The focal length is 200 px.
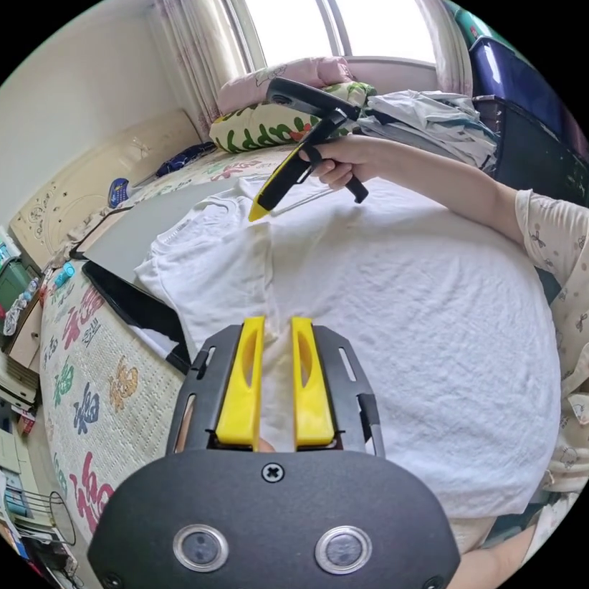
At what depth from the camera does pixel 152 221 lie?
0.79 metres

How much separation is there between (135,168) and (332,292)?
10.885 ft

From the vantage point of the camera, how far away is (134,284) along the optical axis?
45.1 cm

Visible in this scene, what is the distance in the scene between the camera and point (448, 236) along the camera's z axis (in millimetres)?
360

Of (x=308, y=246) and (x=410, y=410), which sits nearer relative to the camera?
(x=410, y=410)

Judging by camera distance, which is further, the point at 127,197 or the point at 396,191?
the point at 127,197

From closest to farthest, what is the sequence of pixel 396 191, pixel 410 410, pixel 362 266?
pixel 410 410 → pixel 362 266 → pixel 396 191

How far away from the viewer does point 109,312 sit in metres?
0.42

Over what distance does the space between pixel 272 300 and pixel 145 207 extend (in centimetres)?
140.6

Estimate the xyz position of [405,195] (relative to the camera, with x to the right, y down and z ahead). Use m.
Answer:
(0.318, -0.286, 0.492)

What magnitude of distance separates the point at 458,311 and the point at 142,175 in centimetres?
348.6

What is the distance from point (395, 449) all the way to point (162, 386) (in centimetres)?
34.3

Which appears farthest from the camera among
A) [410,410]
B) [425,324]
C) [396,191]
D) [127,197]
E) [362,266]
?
[127,197]

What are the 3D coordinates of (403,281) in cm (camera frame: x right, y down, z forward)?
(17.8, -2.5, 30.5)

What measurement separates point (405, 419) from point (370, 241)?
31.6 cm

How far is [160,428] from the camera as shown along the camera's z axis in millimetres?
214

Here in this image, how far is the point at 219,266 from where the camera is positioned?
40.1 centimetres

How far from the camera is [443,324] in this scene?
245mm

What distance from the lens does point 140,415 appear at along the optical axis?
0.750ft

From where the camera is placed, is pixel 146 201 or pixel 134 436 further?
pixel 146 201

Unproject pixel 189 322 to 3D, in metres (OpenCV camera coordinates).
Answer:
(-0.177, 0.045, 0.308)

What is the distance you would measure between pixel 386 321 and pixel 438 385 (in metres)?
0.11

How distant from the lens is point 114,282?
50.2 cm
